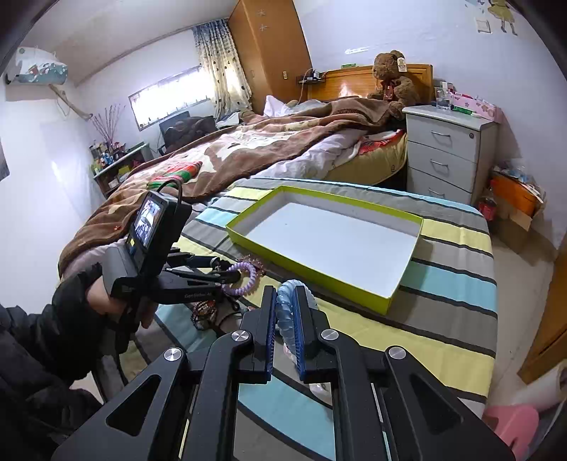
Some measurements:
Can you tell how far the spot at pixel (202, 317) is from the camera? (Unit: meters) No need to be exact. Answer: ~0.26m
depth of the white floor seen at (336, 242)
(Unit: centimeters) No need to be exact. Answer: ~31cm
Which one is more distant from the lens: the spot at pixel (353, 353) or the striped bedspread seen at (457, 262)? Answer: the striped bedspread seen at (457, 262)
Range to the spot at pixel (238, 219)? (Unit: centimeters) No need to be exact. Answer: ~37cm
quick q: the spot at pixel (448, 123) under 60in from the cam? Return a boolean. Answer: true
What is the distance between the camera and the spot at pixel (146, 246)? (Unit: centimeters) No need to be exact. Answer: ~18cm
